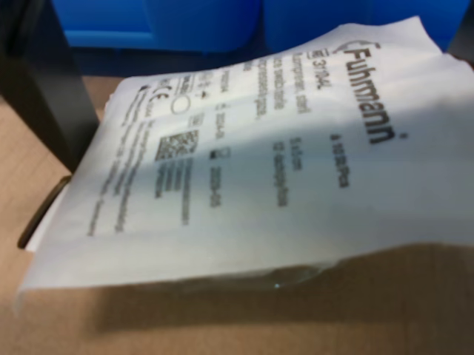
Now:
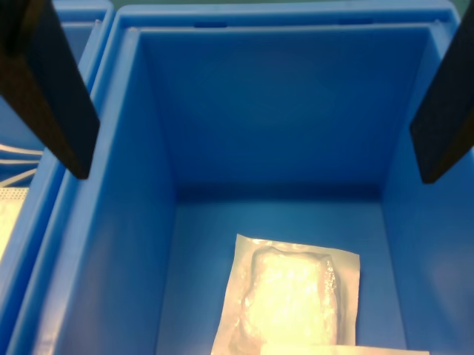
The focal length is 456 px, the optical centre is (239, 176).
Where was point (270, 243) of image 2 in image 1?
out of view
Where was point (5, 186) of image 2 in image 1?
out of view
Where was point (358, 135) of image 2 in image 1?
out of view
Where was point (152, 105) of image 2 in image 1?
out of view
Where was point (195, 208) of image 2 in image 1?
out of view
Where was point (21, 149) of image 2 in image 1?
out of view
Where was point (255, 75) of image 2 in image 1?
out of view
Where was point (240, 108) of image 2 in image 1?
out of view
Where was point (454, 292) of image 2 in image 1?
out of view
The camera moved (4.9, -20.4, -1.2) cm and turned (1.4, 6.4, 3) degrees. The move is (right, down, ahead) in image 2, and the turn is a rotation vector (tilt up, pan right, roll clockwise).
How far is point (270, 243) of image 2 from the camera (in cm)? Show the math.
In image 1: out of view, so can't triangulate
Depth: about 26.7 cm
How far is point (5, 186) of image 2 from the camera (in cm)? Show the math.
In image 1: out of view, so can't triangulate
Depth: about 29.3 cm
